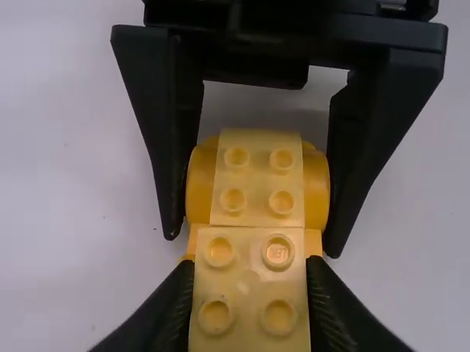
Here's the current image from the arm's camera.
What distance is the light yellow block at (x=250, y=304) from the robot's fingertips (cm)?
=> Approx. 1.6 cm
